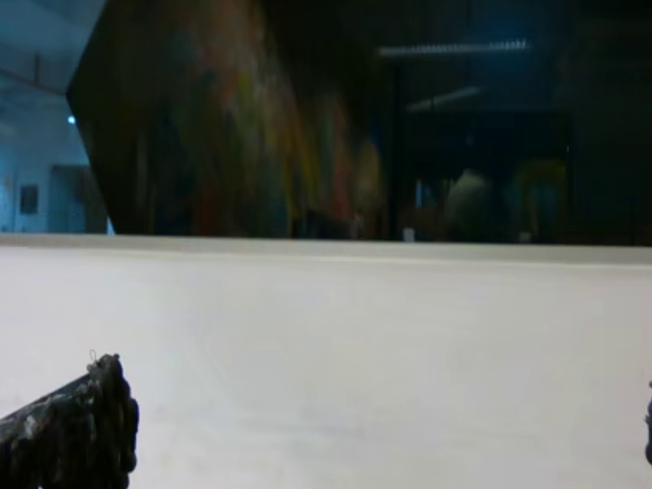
Tell me the distance from the viewpoint to the spot at pixel (279,318). Give it in centimeters. Just the number.
68.3
Work out how far the spot at pixel (160,194) is from the camera's viewpoint. Give it in centimeters. Just the number.
79.7
Between the spot at pixel (160,194) and the spot at pixel (622,452), how far is it in centimeters? Just the number.
69.6
Can you tell me which is farther away, the spot at pixel (622,452) or the spot at pixel (255,409)?
spot at pixel (255,409)
How far away does the spot at pixel (20,223) sit from the point where this was shot in centimeters? Just the number.
87.5
How far does the spot at pixel (380,31) lie from the point of view of this shot in centimeters? Just the number.
69.2
How far apart, point to point, are the spot at pixel (548,80) and the spot at pixel (380,31) in centimeters? Just the number.
23.3
How far from the camera would you say the spot at pixel (548,80) is in centimeters? Just the number.
62.8
